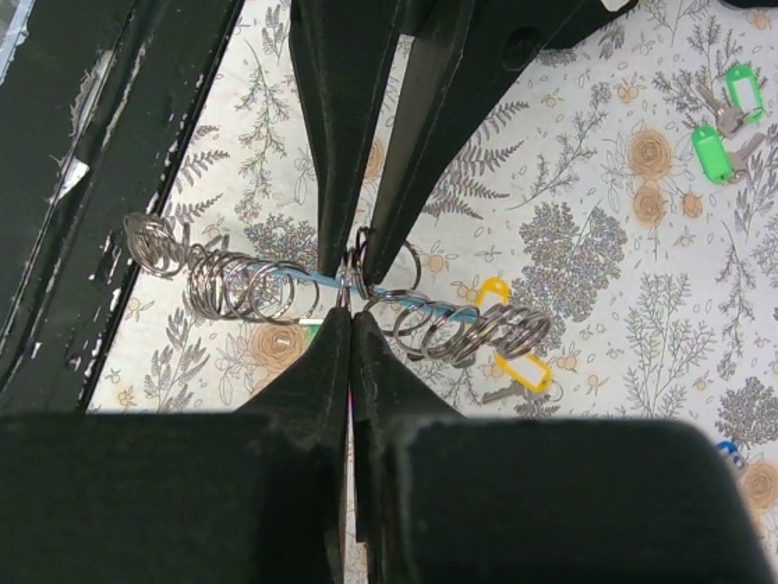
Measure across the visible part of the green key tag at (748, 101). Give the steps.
Actual size ≈ 4.9 cm
Edge pixels: (736, 66), (755, 122)
Apparent size = sqrt((755 - 736)^2 + (122 - 66)^2) = 59 px
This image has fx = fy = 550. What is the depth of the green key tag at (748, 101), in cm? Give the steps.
Depth = focal length * actual size / apparent size = 550 * 4.9 / 59 = 45.7 cm
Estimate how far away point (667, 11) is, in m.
0.441
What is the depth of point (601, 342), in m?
0.426
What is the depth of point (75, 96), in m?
0.368
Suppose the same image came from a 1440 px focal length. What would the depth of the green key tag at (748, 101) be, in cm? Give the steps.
Depth = focal length * actual size / apparent size = 1440 * 4.9 / 59 = 119.6 cm
